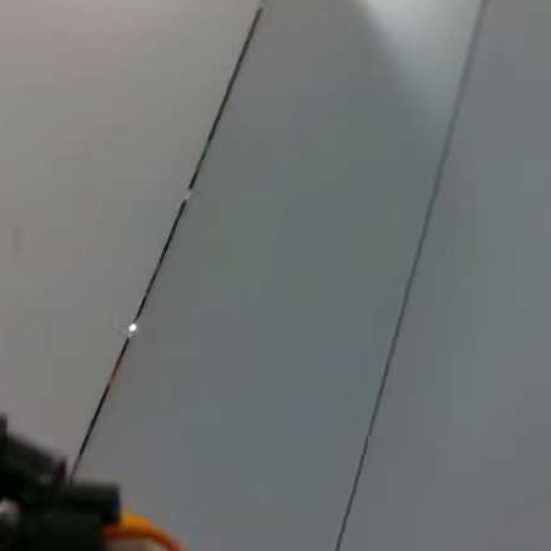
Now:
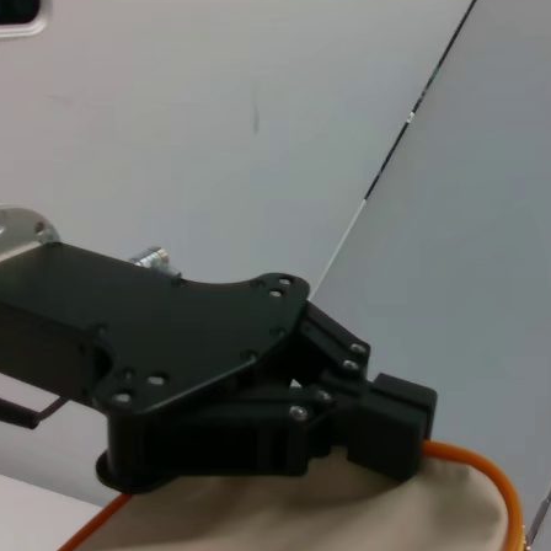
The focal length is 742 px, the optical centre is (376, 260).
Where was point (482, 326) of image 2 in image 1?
[266, 401]
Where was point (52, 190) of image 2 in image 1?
out of view
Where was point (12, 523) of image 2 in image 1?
out of view
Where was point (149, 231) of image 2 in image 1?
out of view
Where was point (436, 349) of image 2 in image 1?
[227, 431]
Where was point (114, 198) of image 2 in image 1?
out of view
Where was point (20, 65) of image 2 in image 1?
out of view
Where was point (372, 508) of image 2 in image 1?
out of view
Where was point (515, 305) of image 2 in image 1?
[292, 376]
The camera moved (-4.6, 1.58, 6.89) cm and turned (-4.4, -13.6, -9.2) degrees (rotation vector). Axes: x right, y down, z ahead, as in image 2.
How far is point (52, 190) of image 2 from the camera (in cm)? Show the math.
In image 1: out of view, so can't triangulate
Depth by eye ≈ 72.3 cm
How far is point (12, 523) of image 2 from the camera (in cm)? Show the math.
In image 1: out of view, so can't triangulate
Depth by eye ≈ 63.7 cm
